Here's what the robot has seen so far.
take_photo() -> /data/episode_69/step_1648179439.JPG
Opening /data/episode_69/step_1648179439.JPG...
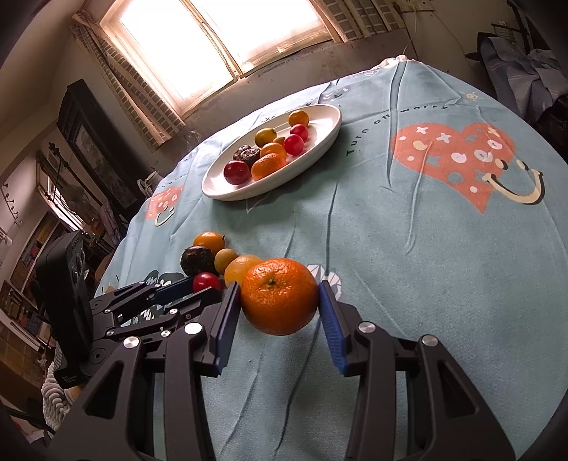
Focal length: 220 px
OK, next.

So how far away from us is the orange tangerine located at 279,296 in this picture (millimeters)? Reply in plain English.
The range from the camera to the orange tangerine located at 279,296 is 105 millimetres.
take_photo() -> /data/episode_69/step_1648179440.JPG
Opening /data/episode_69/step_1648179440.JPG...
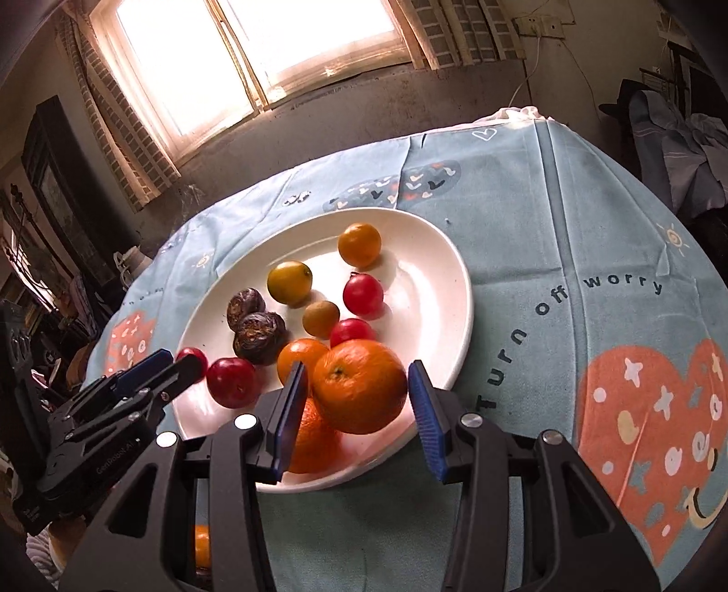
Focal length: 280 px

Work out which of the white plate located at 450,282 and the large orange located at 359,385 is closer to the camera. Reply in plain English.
Comparing the white plate located at 450,282 with the large orange located at 359,385, the nearer to the camera is the large orange.
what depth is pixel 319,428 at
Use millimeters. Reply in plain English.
The depth of pixel 319,428 is 126 millimetres.
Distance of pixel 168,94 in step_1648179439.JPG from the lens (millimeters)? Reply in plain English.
The photo places pixel 168,94 in step_1648179439.JPG at a depth of 1119 millimetres.
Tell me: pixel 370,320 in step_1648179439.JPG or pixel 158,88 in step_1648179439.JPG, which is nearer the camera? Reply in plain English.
Weighing pixel 370,320 in step_1648179439.JPG against pixel 158,88 in step_1648179439.JPG for camera distance, the nearer is pixel 370,320 in step_1648179439.JPG.
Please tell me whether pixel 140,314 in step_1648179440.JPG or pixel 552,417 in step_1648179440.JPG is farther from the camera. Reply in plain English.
As for pixel 140,314 in step_1648179440.JPG and pixel 552,417 in step_1648179440.JPG, the farther away is pixel 140,314 in step_1648179440.JPG.
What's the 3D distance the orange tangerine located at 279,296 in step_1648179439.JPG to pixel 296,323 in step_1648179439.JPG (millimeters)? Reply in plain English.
The distance of the orange tangerine located at 279,296 in step_1648179439.JPG from pixel 296,323 in step_1648179439.JPG is about 18 millimetres.
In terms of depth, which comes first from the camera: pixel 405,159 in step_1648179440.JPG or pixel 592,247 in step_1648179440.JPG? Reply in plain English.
Weighing pixel 405,159 in step_1648179440.JPG against pixel 592,247 in step_1648179440.JPG for camera distance, the nearer is pixel 592,247 in step_1648179440.JPG.
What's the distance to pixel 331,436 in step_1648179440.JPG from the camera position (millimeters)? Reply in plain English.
From the lens, pixel 331,436 in step_1648179440.JPG is about 127 millimetres away.
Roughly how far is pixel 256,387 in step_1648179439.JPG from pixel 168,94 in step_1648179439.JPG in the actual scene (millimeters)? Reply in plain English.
Between pixel 256,387 in step_1648179439.JPG and pixel 168,94 in step_1648179439.JPG, the distance is 1626 millimetres.
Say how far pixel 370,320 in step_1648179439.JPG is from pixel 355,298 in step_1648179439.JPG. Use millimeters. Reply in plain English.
The Euclidean distance from pixel 370,320 in step_1648179439.JPG to pixel 355,298 in step_1648179439.JPG measures 19 millimetres.
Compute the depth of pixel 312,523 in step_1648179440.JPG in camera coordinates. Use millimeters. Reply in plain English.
Along the camera's viewing axis, pixel 312,523 in step_1648179440.JPG is 123 millimetres out.
